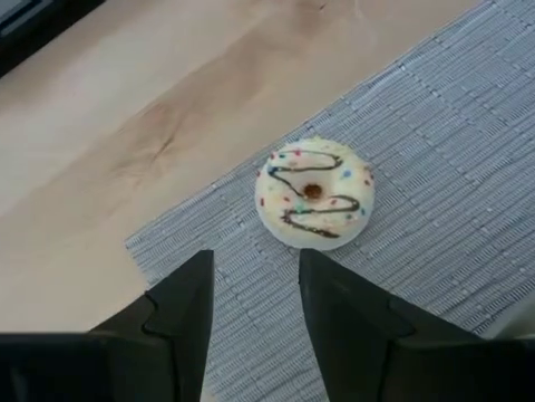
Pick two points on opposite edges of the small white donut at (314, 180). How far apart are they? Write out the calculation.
Physical size ≈ 4.7 cm
Opposite edges: (255, 193), (373, 193)
Size in the image = 373 − 255 = 118 px
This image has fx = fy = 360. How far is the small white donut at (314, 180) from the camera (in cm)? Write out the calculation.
Depth = focal length × physical size / size in the image = 360 × 4.7 / 118 = 14.3 cm
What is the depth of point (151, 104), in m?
0.203
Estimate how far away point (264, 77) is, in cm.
19.2
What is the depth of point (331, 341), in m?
0.080
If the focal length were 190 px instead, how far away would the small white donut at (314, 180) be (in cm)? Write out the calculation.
Depth = focal length × physical size / size in the image = 190 × 4.7 / 118 = 7.6 cm
